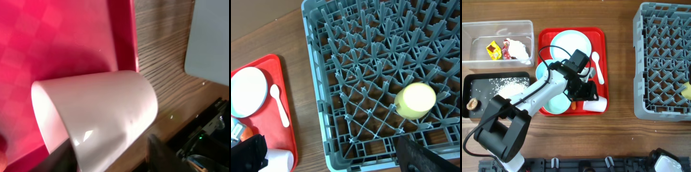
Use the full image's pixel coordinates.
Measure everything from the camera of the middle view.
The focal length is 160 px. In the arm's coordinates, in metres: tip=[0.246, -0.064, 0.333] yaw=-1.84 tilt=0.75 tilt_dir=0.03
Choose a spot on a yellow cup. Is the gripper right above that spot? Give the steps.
Yellow cup: pixel (415, 100)
Going straight down, the gripper lands at: (364, 133)
Gap right in the picture ≈ 0.107 m
Gap up in the picture ≈ 0.064 m
Picture right, in the arm's axes = (cos(yaw), sin(yaw)) = (cos(-1.84), sin(-1.84)) = (-0.266, -0.964)
Picture up, in the arm's axes = (-sin(yaw), cos(yaw)) = (0.964, -0.266)
Move = gap right * picture right + gap up * picture up = 0.107 * (-0.266, -0.964) + 0.064 * (0.964, -0.266) = (0.033, -0.120) m
New position = tip + move = (0.246, -0.064) + (0.033, -0.120) = (0.279, -0.184) m
Distance to move = sqrt(0.033^2 + (-0.120)^2) = 0.124 m
Lined up (within 0.02 m)? 0.124 >= 0.02, so no
